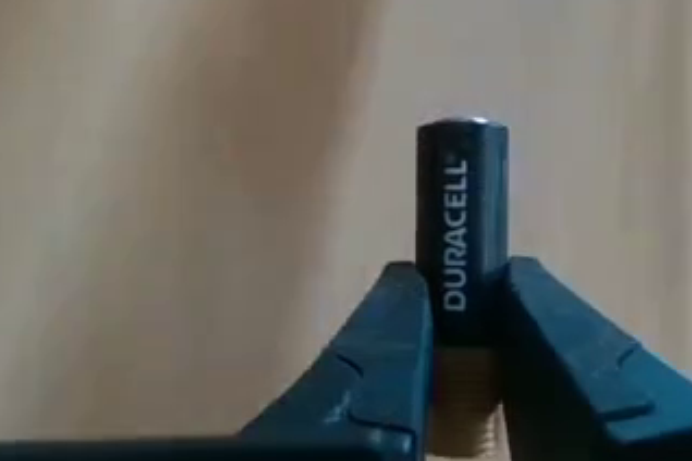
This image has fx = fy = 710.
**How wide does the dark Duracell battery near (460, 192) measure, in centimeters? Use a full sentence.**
From the image, the width of the dark Duracell battery near (460, 192) is estimated at 1.2 cm.

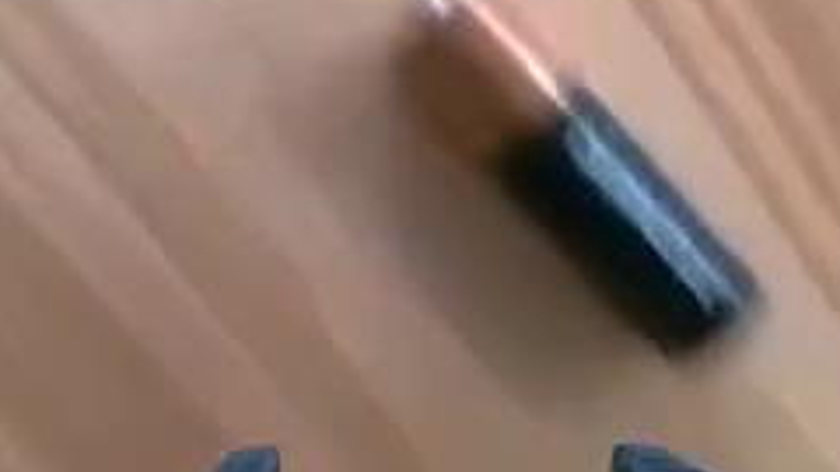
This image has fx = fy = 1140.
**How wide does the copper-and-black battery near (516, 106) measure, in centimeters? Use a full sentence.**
From the image, the width of the copper-and-black battery near (516, 106) is estimated at 1.5 cm.

